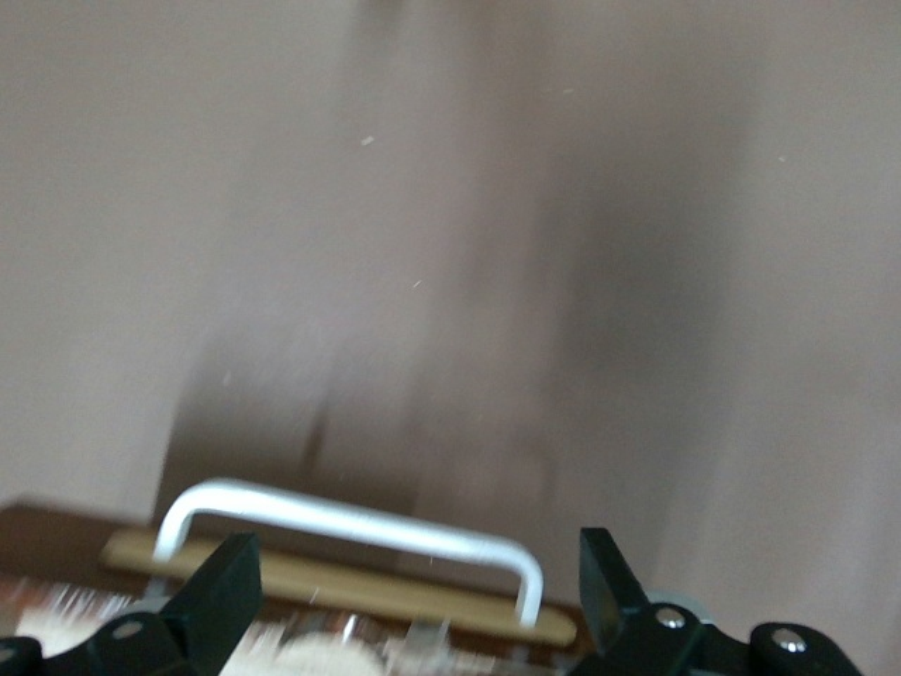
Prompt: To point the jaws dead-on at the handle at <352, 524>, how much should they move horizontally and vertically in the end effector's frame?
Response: Left by 4.7 cm; down by 5.1 cm.

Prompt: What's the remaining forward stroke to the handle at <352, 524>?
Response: 13.8 cm.

